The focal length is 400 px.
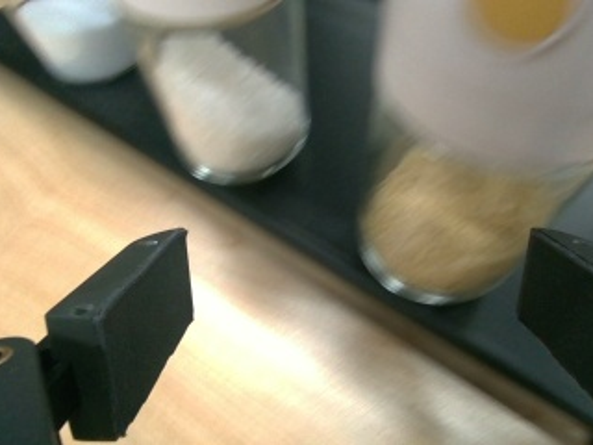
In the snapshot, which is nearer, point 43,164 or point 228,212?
point 228,212

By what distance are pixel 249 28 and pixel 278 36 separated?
0.013 meters

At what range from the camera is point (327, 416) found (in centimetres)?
14.1

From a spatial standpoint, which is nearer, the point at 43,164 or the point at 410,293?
the point at 410,293

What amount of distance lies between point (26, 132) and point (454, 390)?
0.808ft

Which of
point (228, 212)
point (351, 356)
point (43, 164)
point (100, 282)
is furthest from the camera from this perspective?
point (43, 164)

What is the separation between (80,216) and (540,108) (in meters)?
0.191

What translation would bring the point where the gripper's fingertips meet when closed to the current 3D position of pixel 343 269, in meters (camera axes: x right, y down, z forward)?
(0.003, 0.012, 0.045)

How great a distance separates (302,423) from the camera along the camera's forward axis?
0.140 m

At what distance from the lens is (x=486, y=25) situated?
71 millimetres

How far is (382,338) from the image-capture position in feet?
0.508

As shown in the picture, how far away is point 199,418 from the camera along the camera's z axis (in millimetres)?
144

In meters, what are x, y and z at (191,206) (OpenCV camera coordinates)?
(-0.049, -0.007, 0.194)

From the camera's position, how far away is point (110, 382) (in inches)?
2.59

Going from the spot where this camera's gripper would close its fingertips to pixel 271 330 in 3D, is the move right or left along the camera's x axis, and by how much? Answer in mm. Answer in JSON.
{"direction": "left", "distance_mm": 26}

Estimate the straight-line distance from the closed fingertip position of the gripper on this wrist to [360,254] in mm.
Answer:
50

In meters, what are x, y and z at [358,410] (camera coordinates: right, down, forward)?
(0.022, 0.067, 0.141)

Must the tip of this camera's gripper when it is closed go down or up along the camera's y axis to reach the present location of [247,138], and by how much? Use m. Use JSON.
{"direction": "up", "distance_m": 0.039}

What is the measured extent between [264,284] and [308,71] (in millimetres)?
128

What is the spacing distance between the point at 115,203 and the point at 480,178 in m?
0.166

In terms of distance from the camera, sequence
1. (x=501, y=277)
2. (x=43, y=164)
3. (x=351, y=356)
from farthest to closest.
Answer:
1. (x=43, y=164)
2. (x=351, y=356)
3. (x=501, y=277)

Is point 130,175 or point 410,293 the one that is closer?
point 410,293

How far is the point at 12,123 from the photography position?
0.231 metres

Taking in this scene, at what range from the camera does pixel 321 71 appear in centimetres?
22.8

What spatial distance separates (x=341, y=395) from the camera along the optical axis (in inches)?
5.69

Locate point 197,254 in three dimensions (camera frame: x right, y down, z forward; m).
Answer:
(-0.043, 0.014, 0.180)

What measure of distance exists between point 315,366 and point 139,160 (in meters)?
0.137
